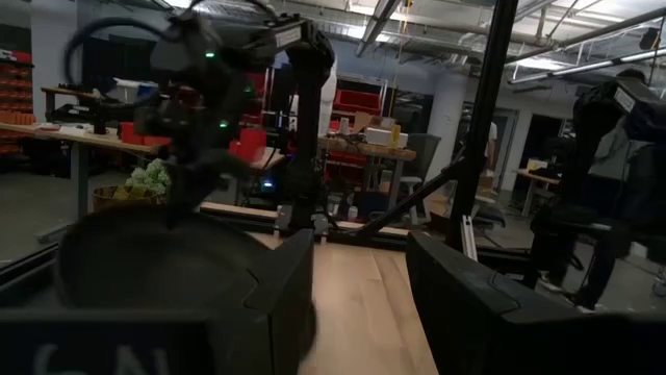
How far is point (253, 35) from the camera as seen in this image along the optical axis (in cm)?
43.6

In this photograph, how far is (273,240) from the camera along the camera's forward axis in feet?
2.433

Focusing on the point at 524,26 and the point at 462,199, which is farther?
the point at 524,26

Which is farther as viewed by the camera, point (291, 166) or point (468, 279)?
point (291, 166)

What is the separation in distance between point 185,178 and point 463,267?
15.06 inches

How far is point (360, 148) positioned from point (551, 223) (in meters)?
1.697

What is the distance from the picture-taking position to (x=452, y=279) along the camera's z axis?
0.076 m

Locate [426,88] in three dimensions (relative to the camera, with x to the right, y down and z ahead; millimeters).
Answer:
(1430, -1621, 5302)

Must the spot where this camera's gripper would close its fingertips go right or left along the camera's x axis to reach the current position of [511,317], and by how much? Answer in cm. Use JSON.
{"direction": "right", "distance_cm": 2.1}

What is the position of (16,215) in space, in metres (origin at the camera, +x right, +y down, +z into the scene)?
(-2.953, 0.223, 3.085)

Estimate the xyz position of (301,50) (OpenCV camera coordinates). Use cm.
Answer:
(-6.6, -27.0, 64.8)

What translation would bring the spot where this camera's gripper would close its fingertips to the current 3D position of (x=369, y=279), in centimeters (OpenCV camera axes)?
(5.4, 14.5, 51.4)

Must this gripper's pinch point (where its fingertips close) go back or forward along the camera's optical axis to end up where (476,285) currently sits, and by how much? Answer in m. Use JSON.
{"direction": "back", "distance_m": 0.040}

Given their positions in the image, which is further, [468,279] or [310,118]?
[310,118]

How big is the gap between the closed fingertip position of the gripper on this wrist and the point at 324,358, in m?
0.339

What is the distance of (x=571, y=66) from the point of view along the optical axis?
4.696 m

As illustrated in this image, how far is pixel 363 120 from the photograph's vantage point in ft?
9.643

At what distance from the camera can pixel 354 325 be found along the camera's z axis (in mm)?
474

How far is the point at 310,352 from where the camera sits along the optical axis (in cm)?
40.4

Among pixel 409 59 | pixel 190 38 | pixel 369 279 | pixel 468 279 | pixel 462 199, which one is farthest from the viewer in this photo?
pixel 409 59

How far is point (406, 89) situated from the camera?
5.308 metres

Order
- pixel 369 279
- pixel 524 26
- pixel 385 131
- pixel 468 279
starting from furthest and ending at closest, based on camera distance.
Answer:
pixel 524 26 → pixel 385 131 → pixel 369 279 → pixel 468 279

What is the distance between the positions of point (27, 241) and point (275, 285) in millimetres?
3582

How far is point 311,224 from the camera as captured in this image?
0.782 metres

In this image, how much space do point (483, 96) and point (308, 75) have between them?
382mm

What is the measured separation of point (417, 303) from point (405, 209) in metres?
0.725

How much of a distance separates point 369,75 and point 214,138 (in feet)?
17.226
